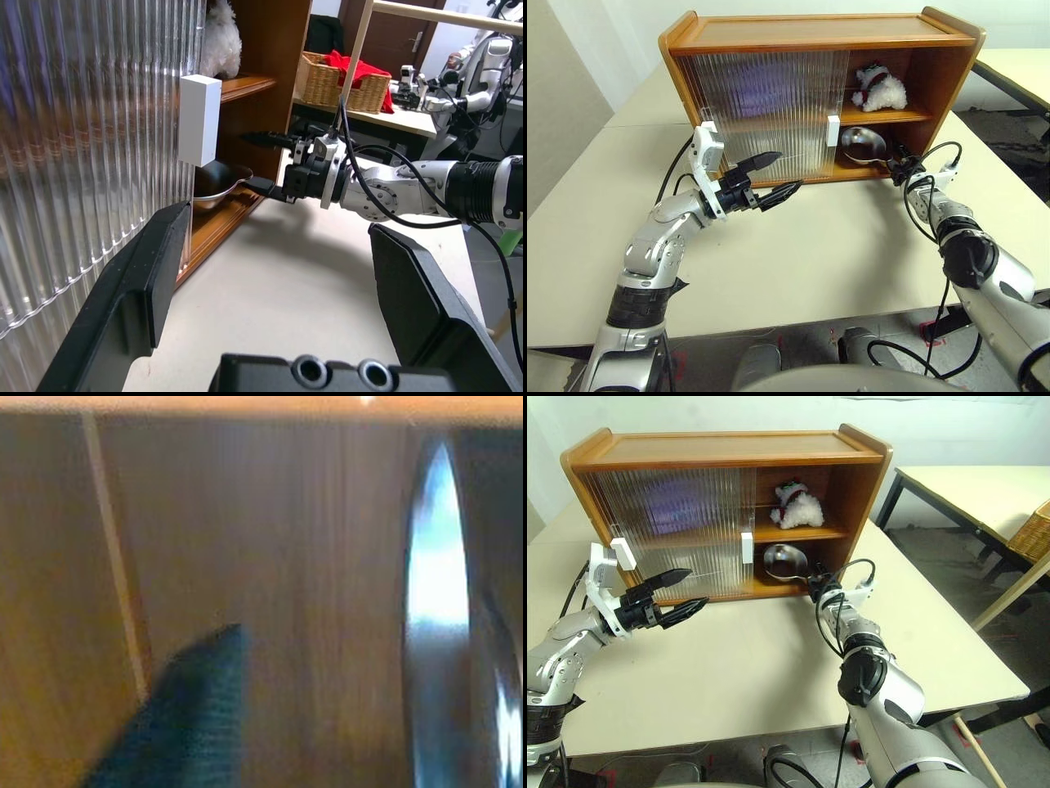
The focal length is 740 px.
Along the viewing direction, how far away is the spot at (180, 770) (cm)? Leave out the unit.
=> 8.1
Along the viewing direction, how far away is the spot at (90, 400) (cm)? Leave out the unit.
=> 7.4
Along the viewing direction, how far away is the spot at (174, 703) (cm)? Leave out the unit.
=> 9.3
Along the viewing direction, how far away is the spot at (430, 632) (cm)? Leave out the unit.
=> 29.3
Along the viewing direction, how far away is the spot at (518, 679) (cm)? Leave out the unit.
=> 12.2
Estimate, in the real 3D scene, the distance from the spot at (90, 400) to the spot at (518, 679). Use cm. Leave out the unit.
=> 8.5
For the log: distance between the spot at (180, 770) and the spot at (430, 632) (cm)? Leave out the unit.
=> 22.5
